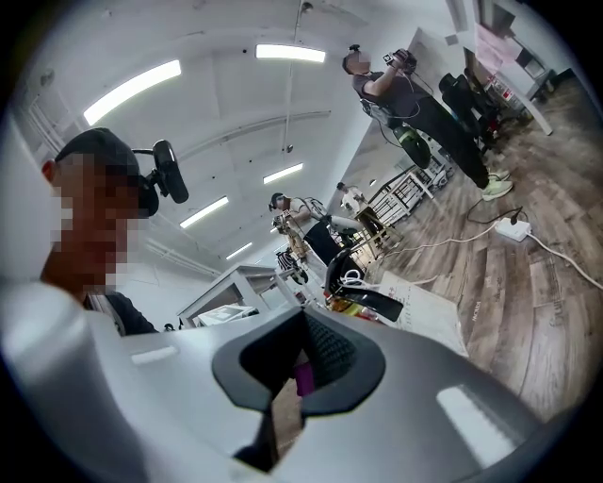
the depth at pixel (203, 152) (metres)? Answer: 2.24 m.
the depth at pixel (216, 215) (metres)? Answer: 4.13 m.
the depth at pixel (424, 277) (metres)? Answer: 0.72 m.
the depth at pixel (330, 179) (metres)? Answer: 4.88 m.
the depth at pixel (271, 141) (metres)? Answer: 3.21 m.
the depth at pixel (405, 248) (metres)? Answer: 1.42 m.
depth from camera for pixel (181, 268)
[metres] Answer: 3.38 m.
Pixel (271, 141) and pixel (424, 277): distance (metres)? Answer: 4.04 m.
